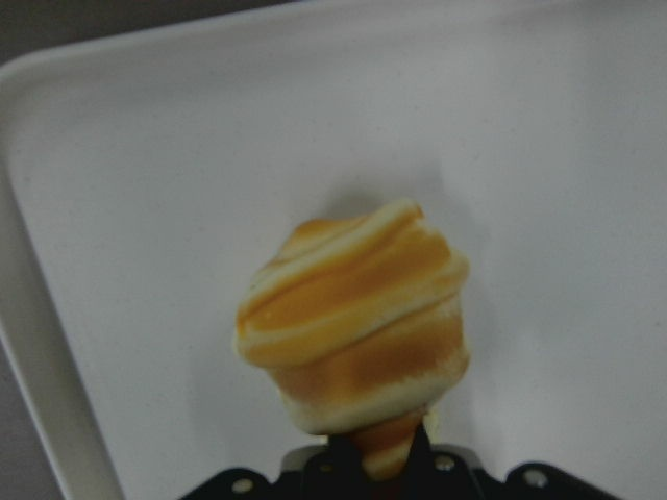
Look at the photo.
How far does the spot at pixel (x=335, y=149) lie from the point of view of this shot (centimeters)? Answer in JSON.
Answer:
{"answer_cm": 13.8}
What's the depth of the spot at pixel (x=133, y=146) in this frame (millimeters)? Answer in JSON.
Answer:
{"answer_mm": 132}
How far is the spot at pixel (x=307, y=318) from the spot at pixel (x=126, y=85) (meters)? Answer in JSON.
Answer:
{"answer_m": 0.078}
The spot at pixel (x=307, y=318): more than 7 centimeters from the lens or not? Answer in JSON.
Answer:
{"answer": true}
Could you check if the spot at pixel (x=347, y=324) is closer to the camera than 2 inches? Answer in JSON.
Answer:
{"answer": false}
